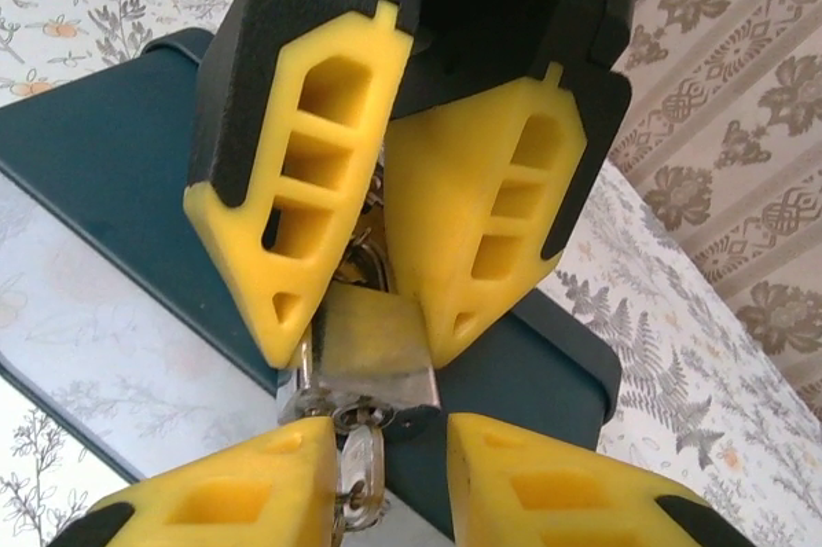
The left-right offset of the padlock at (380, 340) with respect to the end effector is 0.002 metres to the left.
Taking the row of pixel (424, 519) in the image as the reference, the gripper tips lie above it.
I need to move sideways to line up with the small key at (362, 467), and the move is 0.005 metres to the left.
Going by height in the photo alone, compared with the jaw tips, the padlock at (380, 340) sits higher.
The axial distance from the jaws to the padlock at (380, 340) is 0.016 metres.
